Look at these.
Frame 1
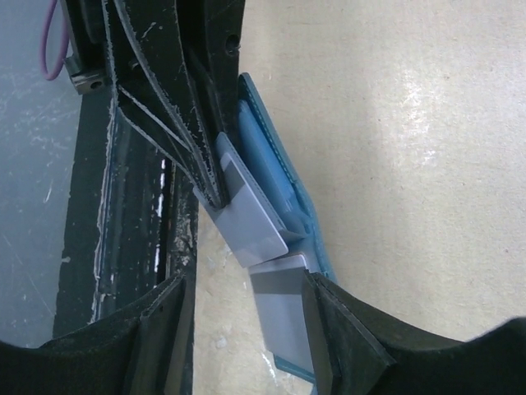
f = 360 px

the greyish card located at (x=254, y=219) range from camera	17.0 centimetres.
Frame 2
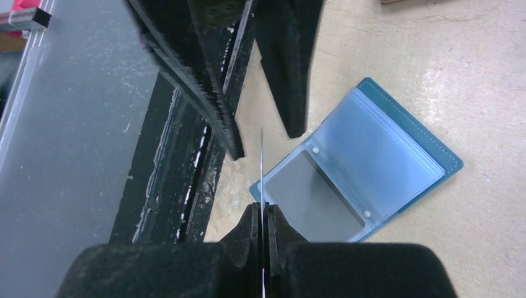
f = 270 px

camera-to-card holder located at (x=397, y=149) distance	20.5 centimetres.
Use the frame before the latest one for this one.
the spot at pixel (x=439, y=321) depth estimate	20.6 centimetres.
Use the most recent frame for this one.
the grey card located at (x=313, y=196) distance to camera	24.2 centimetres.
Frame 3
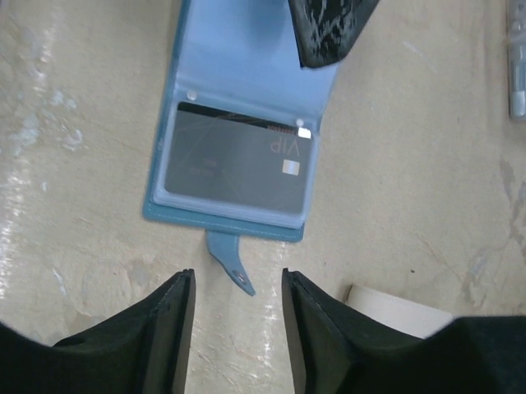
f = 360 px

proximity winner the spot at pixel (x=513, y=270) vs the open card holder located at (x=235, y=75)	The open card holder located at (x=235, y=75).
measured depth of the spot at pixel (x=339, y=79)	25.3 centimetres.
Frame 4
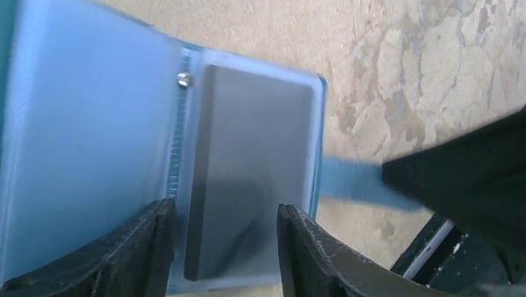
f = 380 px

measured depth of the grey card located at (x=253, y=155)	15.8 centimetres.
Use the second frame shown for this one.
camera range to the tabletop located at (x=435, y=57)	22.8 centimetres.
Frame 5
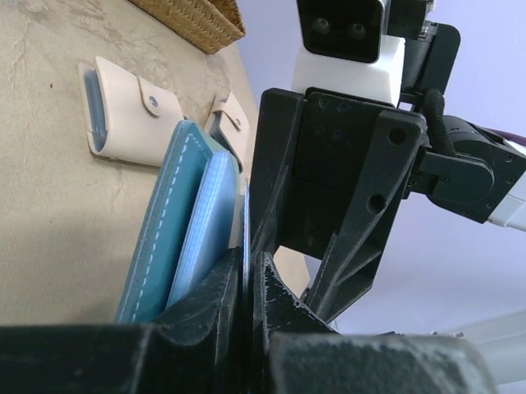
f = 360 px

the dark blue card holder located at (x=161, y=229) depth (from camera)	9.8 centimetres.
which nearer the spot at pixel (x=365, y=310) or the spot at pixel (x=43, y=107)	The spot at pixel (x=43, y=107).
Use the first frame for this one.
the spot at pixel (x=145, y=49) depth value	13.2 centimetres.
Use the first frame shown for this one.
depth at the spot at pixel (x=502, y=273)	19.8 centimetres.
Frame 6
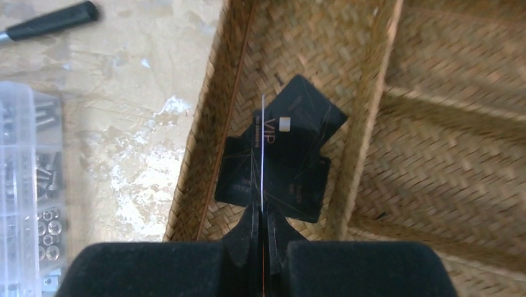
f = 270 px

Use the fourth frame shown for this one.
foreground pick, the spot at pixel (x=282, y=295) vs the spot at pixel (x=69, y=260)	The spot at pixel (x=69, y=260).
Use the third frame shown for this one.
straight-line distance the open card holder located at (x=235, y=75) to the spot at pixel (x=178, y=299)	15.2 centimetres.
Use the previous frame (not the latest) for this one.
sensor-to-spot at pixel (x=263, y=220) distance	17.8 centimetres.
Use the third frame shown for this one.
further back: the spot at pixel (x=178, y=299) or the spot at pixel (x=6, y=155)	The spot at pixel (x=6, y=155).
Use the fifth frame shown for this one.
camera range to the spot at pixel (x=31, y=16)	24.6 centimetres.
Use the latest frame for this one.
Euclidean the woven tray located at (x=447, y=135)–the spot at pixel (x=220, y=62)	17.9 centimetres.
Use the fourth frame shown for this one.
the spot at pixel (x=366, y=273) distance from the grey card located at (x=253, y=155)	8.5 centimetres.
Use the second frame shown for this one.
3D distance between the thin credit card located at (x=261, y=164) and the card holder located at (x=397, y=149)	13.3 centimetres.
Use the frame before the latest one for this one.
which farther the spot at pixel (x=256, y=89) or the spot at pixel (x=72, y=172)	The spot at pixel (x=256, y=89).
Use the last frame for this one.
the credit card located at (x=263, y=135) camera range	22.1 centimetres.
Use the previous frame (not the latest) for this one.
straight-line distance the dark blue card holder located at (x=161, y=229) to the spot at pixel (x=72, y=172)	17.6 centimetres.
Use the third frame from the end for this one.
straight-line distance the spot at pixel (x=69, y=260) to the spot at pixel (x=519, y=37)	39.0 centimetres.
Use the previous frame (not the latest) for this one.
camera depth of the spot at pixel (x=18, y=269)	18.8 centimetres.
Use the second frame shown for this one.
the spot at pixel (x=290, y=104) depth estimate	14.6 centimetres.
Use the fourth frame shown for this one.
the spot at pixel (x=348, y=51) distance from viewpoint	21.3 centimetres.
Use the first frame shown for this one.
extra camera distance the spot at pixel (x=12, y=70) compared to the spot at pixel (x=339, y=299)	32.6 centimetres.
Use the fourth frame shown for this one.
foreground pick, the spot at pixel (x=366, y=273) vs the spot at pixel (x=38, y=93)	The spot at pixel (x=366, y=273).
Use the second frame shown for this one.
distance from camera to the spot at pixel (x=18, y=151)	53.0 centimetres.
